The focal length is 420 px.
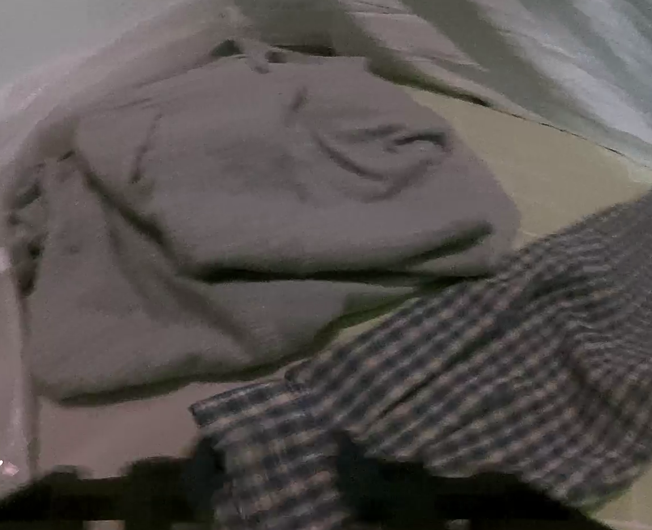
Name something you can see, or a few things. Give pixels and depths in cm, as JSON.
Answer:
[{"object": "rumpled grey garment", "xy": [267, 195], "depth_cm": 19.4}, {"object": "pale green sheet", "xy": [555, 168], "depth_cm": 32.5}, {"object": "plaid shirt", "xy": [532, 349], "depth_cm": 17.7}]

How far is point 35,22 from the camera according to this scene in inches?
8.63

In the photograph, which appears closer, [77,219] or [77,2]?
[77,219]

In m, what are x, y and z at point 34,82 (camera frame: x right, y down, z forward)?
(-0.197, -0.141, 0.225)

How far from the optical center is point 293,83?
0.262 m

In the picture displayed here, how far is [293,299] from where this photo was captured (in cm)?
17.0

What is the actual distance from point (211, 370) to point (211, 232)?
57mm

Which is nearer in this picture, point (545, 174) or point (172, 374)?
point (172, 374)

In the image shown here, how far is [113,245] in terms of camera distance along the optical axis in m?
0.178

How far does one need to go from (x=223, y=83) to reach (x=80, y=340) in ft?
0.576

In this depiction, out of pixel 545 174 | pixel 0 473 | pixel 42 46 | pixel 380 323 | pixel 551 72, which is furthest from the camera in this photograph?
pixel 551 72

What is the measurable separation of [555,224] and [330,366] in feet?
0.670

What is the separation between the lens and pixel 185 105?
0.220 metres

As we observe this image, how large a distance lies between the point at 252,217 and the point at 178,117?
84 mm

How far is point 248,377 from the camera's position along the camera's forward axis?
164mm

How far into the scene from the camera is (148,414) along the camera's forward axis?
0.477 feet

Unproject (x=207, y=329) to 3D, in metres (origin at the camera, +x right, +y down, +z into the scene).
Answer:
(-0.048, 0.025, 0.163)

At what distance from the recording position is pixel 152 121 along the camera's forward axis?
20.8 cm
